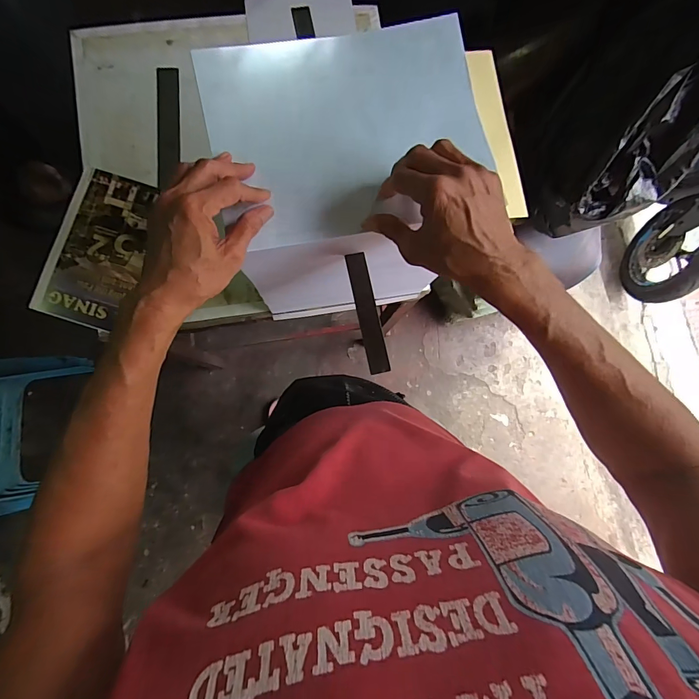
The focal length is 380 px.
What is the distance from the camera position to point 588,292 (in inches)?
76.14

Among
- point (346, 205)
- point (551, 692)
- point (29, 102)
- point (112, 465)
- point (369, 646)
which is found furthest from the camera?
point (29, 102)

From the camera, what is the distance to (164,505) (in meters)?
1.406

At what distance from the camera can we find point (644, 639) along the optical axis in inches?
6.48

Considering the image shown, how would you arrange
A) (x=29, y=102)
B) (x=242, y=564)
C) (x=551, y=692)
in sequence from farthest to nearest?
(x=29, y=102) → (x=242, y=564) → (x=551, y=692)

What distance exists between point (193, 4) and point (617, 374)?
2296 mm

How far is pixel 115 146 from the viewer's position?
2.380 feet

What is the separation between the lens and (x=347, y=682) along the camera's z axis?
152mm

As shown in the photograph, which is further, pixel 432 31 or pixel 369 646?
pixel 432 31

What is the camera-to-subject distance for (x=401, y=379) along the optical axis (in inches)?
60.33

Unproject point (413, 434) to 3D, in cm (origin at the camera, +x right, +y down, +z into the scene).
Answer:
(5.8, 7.7, 34.5)

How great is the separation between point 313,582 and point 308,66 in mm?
454

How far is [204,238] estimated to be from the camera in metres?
0.310

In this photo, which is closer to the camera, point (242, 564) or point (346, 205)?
point (242, 564)

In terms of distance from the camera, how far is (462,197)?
0.985ft

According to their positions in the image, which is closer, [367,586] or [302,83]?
[367,586]

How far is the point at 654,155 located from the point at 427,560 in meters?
1.051

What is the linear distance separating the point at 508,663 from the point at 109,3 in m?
2.488

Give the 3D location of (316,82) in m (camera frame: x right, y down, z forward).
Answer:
(-0.034, -0.273, 0.392)

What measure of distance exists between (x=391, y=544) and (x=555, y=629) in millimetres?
87

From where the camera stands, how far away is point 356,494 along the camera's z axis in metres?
0.281

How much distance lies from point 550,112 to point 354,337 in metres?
0.906

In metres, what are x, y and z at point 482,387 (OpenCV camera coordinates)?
(0.538, 0.153, 1.547)
